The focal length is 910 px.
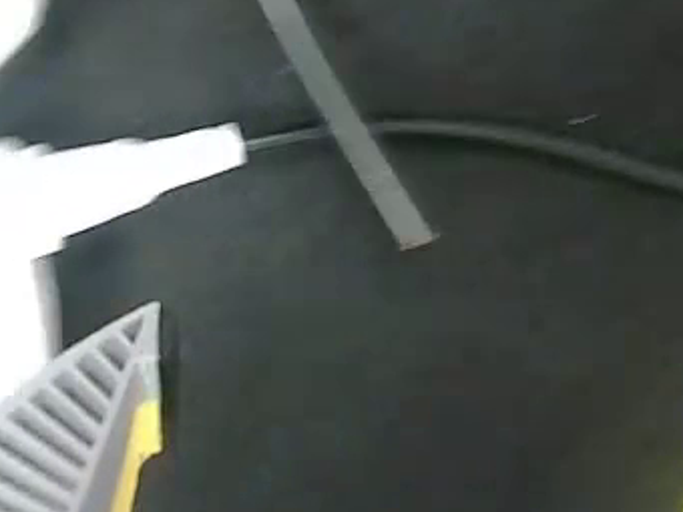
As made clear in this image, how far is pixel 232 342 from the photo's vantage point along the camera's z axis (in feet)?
0.61

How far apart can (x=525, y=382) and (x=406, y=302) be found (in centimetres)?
3.3

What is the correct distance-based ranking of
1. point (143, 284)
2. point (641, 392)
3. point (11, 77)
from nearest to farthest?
point (11, 77), point (143, 284), point (641, 392)

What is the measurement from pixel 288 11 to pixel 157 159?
0.118 feet

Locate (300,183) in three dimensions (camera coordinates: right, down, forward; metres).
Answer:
(-0.008, -0.014, 0.174)

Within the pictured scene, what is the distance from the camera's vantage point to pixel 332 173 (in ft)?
0.57

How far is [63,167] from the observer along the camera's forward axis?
0.508ft

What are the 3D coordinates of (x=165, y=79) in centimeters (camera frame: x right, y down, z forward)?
(-3.2, -3.2, 16.2)

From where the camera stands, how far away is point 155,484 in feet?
0.64

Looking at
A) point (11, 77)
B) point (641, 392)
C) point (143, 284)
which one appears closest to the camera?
point (11, 77)

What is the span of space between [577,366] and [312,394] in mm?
56

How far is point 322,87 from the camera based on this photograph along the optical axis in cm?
16.8

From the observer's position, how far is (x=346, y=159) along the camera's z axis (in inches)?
6.86

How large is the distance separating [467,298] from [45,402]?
10.5 centimetres

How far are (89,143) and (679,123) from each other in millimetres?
113

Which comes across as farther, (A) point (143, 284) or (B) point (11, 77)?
(A) point (143, 284)

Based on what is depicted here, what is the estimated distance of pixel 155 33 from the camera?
6.23 inches

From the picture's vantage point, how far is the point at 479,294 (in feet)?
0.63

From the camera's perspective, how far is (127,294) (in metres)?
0.18

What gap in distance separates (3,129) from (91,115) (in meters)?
0.02

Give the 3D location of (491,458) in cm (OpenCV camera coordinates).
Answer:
(3.2, 4.3, 20.8)

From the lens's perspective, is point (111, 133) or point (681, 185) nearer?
point (111, 133)

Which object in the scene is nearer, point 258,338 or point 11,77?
point 11,77
